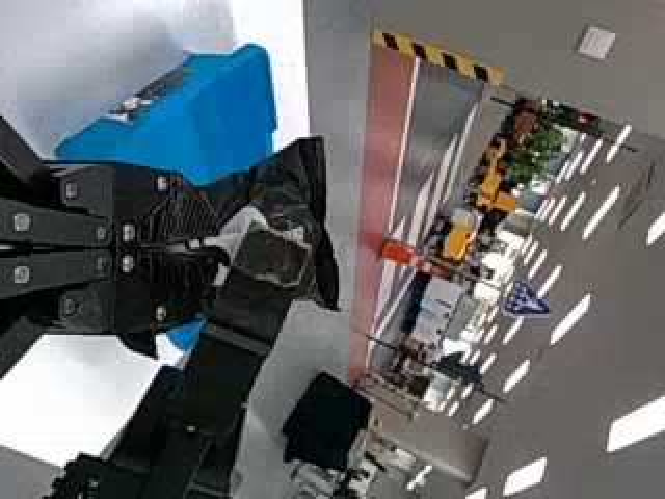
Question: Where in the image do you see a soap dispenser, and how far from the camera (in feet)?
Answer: I can't spot any soap dispenser.

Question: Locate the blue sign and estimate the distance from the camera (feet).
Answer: (x=524, y=300), 16 ft

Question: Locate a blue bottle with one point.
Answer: I don't see any blue bottle in this image.

